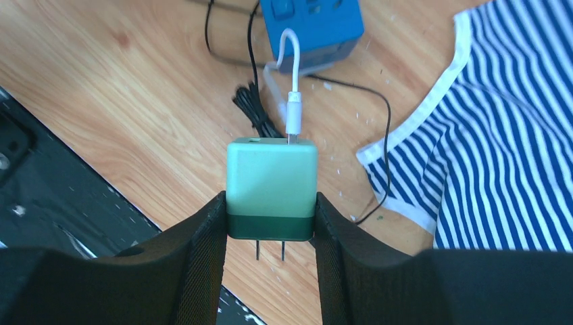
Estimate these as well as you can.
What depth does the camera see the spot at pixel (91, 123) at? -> Depth: 11.1 inches.
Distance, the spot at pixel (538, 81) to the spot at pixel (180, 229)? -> Approximately 12.2 inches.
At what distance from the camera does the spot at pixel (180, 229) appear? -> Depth: 3.8 inches.
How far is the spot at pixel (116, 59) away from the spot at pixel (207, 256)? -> 10.0 inches
